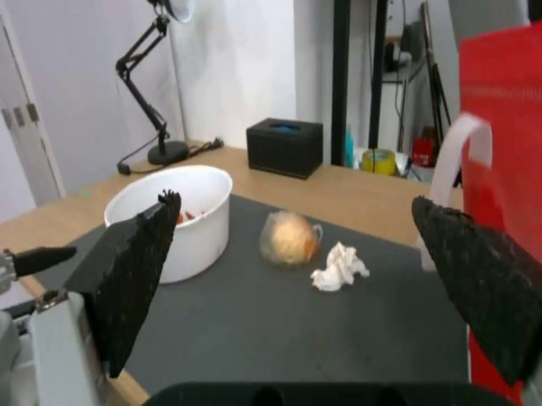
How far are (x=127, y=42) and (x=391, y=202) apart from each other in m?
1.18

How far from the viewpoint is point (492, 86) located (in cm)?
17.4

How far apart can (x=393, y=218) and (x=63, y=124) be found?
1266 mm

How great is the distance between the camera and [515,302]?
7.4cm

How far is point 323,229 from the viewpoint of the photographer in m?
0.57

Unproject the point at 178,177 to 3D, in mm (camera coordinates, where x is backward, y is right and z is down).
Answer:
(-611, -207, -43)

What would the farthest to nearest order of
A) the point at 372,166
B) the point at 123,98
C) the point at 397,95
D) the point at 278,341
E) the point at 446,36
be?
the point at 446,36
the point at 397,95
the point at 123,98
the point at 372,166
the point at 278,341

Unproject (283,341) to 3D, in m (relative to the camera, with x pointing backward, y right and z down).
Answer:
(-0.375, 0.016, 0.142)

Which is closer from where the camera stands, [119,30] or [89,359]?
[89,359]

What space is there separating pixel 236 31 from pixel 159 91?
16.59 inches

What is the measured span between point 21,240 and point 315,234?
65.8cm

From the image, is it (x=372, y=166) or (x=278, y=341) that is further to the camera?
(x=372, y=166)

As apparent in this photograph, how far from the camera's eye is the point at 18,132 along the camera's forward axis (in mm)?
997

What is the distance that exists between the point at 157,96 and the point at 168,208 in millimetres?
1177

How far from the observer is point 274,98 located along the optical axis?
2.966 feet

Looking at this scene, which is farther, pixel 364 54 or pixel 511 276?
pixel 364 54

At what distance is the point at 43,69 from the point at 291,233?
114.8 centimetres

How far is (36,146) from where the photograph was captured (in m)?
1.04

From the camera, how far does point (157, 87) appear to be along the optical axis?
1.14m

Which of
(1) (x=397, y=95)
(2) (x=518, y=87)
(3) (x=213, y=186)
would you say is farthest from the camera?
(1) (x=397, y=95)

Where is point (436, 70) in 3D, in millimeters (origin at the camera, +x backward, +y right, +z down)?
(-2447, 1484, -895)

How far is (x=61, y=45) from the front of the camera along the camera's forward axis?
1074mm

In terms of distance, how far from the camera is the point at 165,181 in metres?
0.60
